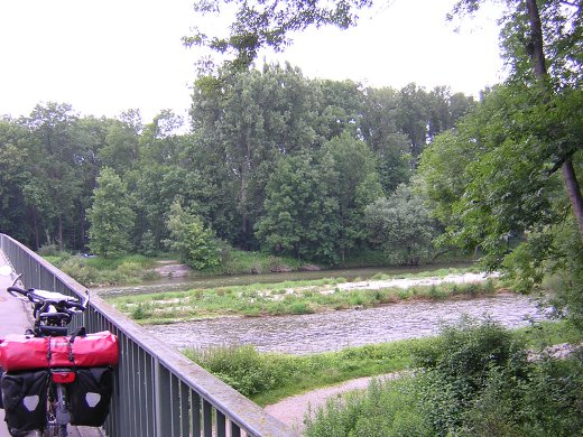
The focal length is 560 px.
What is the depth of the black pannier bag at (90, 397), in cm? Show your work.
Edge pixels: (90, 367), (90, 426)
Physical size ≈ 33.8 cm
Size in the image = 426 − 367 = 59 px
Distance from the camera = focal length × physical size / size in the image = 560 × 33.8 / 59 = 320.8 cm
